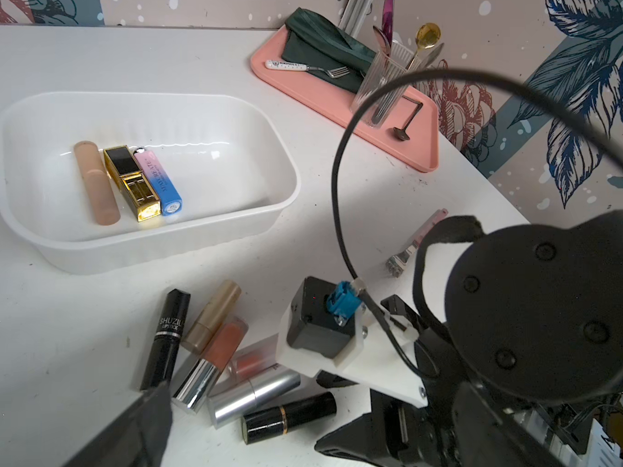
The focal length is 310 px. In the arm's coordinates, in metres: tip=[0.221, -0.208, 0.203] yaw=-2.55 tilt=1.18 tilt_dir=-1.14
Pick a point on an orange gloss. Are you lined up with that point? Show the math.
Orange gloss: pixel (214, 357)
Spot straight below the gripper: (220, 456)
Gap right in the picture ≈ -0.019 m
Gap up in the picture ≈ 0.062 m
Picture right, in the arm's axes = (cos(yaw), sin(yaw)) = (cos(-2.55), sin(-2.55)) = (-0.830, -0.558)
Picture up, in the arm's axes = (-sin(yaw), cos(yaw)) = (0.558, -0.830)
Move = gap right * picture right + gap up * picture up = -0.019 * (-0.830, -0.558) + 0.062 * (0.558, -0.830) = (0.050, -0.041) m
New position = tip + move = (0.221, -0.208) + (0.050, -0.041) = (0.271, -0.249) m
Length of the move = sqrt(0.050^2 + (-0.041)^2) = 0.065 m
Lined up (within 0.02 m)? 0.065 >= 0.02, so no
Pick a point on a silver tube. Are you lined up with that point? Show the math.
Silver tube: pixel (256, 396)
Spot straight below the gripper: (220, 456)
Gap right in the picture ≈ 0.019 m
Gap up in the picture ≈ 0.037 m
Picture right, in the arm's axes = (cos(yaw), sin(yaw)) = (cos(-2.55), sin(-2.55)) = (-0.830, -0.558)
Picture up, in the arm's axes = (-sin(yaw), cos(yaw)) = (0.558, -0.830)
Move = gap right * picture right + gap up * picture up = 0.019 * (-0.830, -0.558) + 0.037 * (0.558, -0.830) = (0.005, -0.041) m
New position = tip + move = (0.221, -0.208) + (0.005, -0.041) = (0.226, -0.249) m
Length of the move = sqrt(0.005^2 + (-0.041)^2) = 0.041 m
Lined up (within 0.02 m)? 0.041 >= 0.02, so no
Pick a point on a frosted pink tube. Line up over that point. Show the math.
Frosted pink tube: pixel (250, 363)
Spot straight below the gripper: (220, 456)
Gap right in the picture ≈ 0.012 m
Gap up in the picture ≈ 0.062 m
Picture right, in the arm's axes = (cos(yaw), sin(yaw)) = (cos(-2.55), sin(-2.55)) = (-0.830, -0.558)
Picture up, in the arm's axes = (-sin(yaw), cos(yaw)) = (0.558, -0.830)
Move = gap right * picture right + gap up * picture up = 0.012 * (-0.830, -0.558) + 0.062 * (0.558, -0.830) = (0.025, -0.058) m
New position = tip + move = (0.221, -0.208) + (0.025, -0.058) = (0.246, -0.266) m
Length of the move = sqrt(0.025^2 + (-0.058)^2) = 0.063 m
Lined up already (within 0.02 m)? 0.063 >= 0.02, so no
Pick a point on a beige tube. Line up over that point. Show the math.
Beige tube: pixel (97, 182)
Spot straight below the gripper: (220, 456)
Gap right in the picture ≈ -0.156 m
Gap up in the picture ≈ 0.196 m
Picture right, in the arm's axes = (cos(yaw), sin(yaw)) = (cos(-2.55), sin(-2.55)) = (-0.830, -0.558)
Picture up, in the arm's axes = (-sin(yaw), cos(yaw)) = (0.558, -0.830)
Move = gap right * picture right + gap up * picture up = -0.156 * (-0.830, -0.558) + 0.196 * (0.558, -0.830) = (0.239, -0.076) m
New position = tip + move = (0.221, -0.208) + (0.239, -0.076) = (0.460, -0.284) m
Length of the move = sqrt(0.239^2 + (-0.076)^2) = 0.251 m
Lined up already (within 0.02 m)? 0.251 >= 0.02, so no
